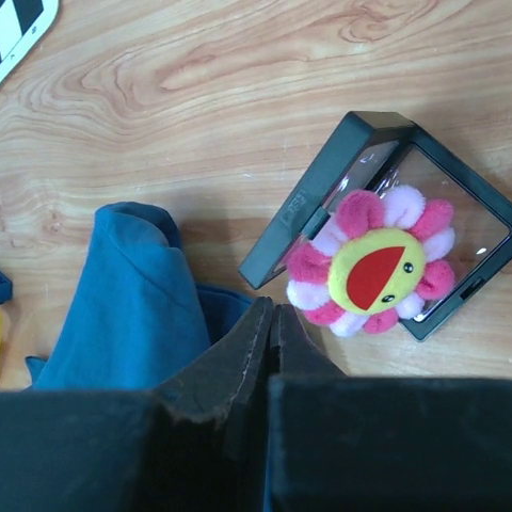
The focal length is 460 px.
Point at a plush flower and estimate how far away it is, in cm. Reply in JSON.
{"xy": [370, 269], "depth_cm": 17.1}
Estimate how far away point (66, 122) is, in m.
0.341
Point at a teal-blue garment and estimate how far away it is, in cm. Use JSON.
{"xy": [147, 319], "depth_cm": 20.3}
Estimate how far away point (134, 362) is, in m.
0.198
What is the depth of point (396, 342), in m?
0.219
